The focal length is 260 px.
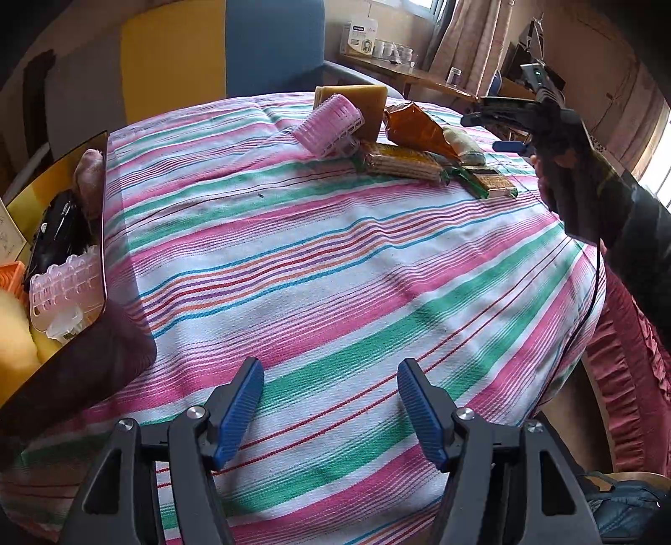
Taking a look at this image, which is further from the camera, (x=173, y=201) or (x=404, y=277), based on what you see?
(x=173, y=201)

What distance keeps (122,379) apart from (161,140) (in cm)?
30.4

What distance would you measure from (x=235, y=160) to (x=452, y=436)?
267 millimetres

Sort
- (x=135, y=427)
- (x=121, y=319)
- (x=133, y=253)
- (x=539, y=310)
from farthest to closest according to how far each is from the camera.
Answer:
(x=539, y=310)
(x=133, y=253)
(x=121, y=319)
(x=135, y=427)

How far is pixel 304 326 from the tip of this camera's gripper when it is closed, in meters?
0.022

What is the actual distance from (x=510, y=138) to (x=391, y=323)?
6.680ft

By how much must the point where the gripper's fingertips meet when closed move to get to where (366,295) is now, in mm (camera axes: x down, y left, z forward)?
(-33, -22, 20)

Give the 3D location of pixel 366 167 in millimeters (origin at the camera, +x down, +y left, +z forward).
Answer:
(-121, -35, 227)

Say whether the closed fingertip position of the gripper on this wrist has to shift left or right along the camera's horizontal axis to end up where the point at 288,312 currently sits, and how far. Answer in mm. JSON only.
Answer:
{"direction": "left", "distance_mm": 22}

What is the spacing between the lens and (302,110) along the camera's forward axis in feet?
1.028

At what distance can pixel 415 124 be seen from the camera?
0.230m

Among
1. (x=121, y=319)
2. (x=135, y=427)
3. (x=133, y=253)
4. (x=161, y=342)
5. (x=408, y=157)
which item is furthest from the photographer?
(x=408, y=157)

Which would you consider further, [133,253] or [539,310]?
[539,310]

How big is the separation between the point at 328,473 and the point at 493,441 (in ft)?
0.236

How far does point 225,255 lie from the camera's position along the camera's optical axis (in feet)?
0.501

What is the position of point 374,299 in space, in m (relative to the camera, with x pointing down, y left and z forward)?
(0.004, -0.026, 0.149)

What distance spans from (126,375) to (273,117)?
33.9 cm

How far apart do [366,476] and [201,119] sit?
42.8 cm

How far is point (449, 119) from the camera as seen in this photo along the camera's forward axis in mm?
423

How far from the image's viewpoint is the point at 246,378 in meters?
0.097

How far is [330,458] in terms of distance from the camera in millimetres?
100

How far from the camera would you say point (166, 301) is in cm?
12.8

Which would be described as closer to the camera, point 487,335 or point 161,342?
point 161,342

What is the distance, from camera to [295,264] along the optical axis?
0.156 meters

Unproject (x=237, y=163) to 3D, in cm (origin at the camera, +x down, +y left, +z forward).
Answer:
(-12.5, 8.9, 21.5)

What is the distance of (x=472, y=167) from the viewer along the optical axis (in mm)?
256

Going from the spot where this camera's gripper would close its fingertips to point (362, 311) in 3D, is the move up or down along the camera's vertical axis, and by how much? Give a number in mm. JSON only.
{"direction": "up", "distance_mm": 24}
